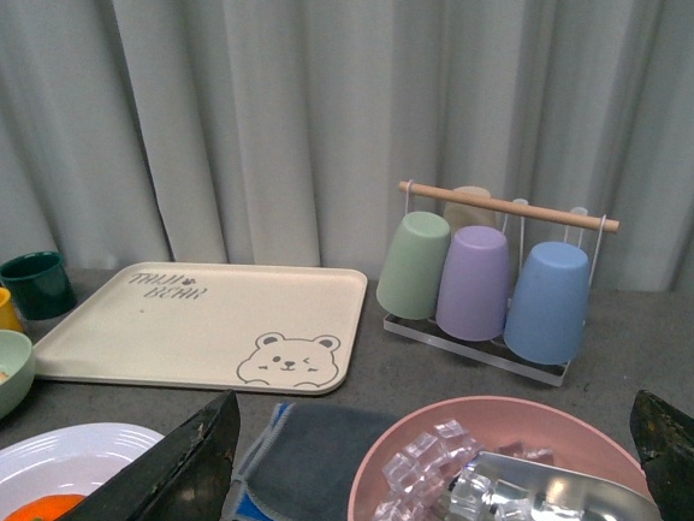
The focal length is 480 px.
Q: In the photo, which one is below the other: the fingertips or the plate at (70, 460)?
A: the plate at (70, 460)
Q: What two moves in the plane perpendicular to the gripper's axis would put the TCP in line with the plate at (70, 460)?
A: 11.2 inches left, 10.4 inches down
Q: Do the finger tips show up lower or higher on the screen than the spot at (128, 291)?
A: lower
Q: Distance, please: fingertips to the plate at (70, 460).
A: about 17.3 inches
